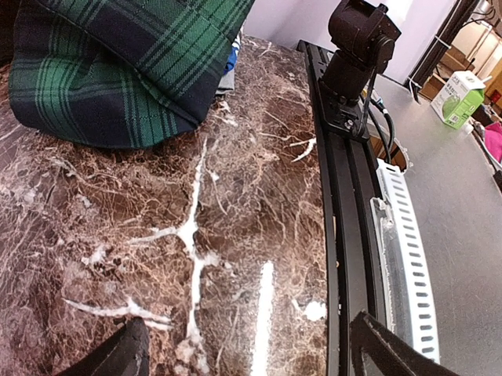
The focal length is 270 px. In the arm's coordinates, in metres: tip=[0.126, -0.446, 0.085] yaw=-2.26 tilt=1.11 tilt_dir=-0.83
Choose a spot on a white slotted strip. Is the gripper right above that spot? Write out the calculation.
White slotted strip: pixel (424, 327)
Spot straight below the gripper: (217, 346)
Offset right in the picture ≈ 0.186 m
Offset up in the picture ≈ 0.002 m
Picture right, in the arm's axes = (cos(yaw), sin(yaw)) = (cos(-2.26), sin(-2.26)) = (-0.636, -0.772)
Picture up, in the arm's axes = (-sin(yaw), cos(yaw)) = (0.772, -0.636)
Move = offset right × picture right + offset up × picture up = 0.186 × (-0.636, -0.772) + 0.002 × (0.772, -0.636) = (-0.117, -0.145) m
Target = tip + move = (0.126, -0.446) + (-0.117, -0.145) = (0.009, -0.591) m
Length of the move = √((-0.117)² + (-0.145)²) = 0.186 m
Lined up (within 0.02 m)? 0.186 ≥ 0.02, so no
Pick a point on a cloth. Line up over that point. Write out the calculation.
Cloth: pixel (110, 74)
Spot straight below the gripper: (217, 346)
Offset right in the picture ≈ -0.102 m
Offset up in the picture ≈ 0.152 m
Picture right, in the arm's axes = (cos(yaw), sin(yaw)) = (cos(-2.26), sin(-2.26)) = (-0.636, -0.772)
Picture up, in the arm's axes = (-sin(yaw), cos(yaw)) = (0.772, -0.636)
Move = offset right × picture right + offset up × picture up = -0.102 × (-0.636, -0.772) + 0.152 × (0.772, -0.636) = (0.182, -0.018) m
Target = tip + move = (0.126, -0.446) + (0.182, -0.018) = (0.308, -0.464) m
Length of the move = √(0.182² + (-0.018)²) = 0.183 m
Lined up to begin with (within 0.02 m)? 0.183 ≥ 0.02, so no
